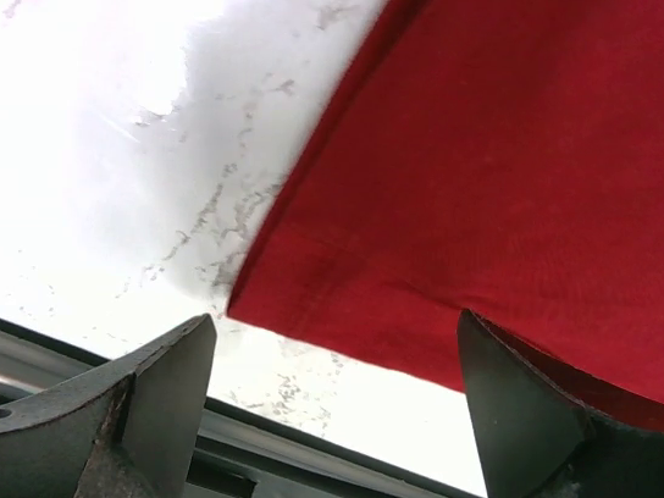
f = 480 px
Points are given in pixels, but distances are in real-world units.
Query: How far is the point at [612, 225] located from the point at [596, 92]?
Result: 43 mm
Query: How far is the point at [9, 349] located from the point at [311, 380]?
Result: 112 mm
Query: How far is the point at [563, 128] located from the point at [477, 292]?
Result: 58 mm
Query: Which of these is closer to the viewer: the point at [477, 292] or the point at [311, 380]?
Result: the point at [477, 292]
Query: Ranking the point at [563, 128] and the point at [9, 349] by distance from the camera, which comes out farther?
Result: the point at [9, 349]
Query: How far does the point at [114, 197] lie from the point of view of this shot?
Result: 141 mm
